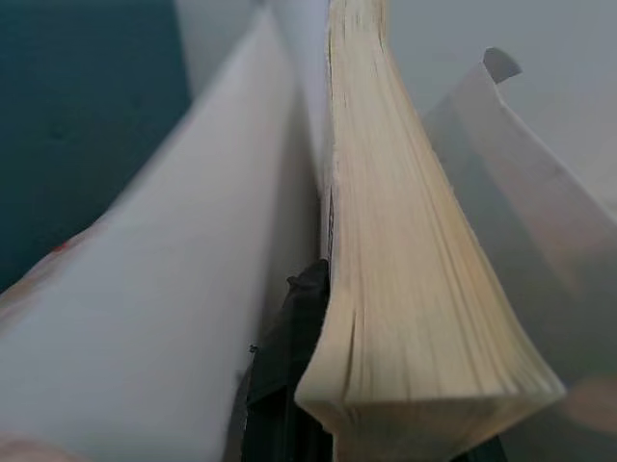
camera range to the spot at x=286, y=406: 6.1 centimetres.
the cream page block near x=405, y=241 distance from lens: 6.9 centimetres.
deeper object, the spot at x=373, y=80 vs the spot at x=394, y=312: The spot at x=373, y=80.
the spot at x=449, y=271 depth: 6.6 centimetres.
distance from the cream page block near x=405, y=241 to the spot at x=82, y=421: 8.9 centimetres.
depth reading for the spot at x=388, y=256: 6.7 centimetres.
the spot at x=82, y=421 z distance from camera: 9.5 centimetres.
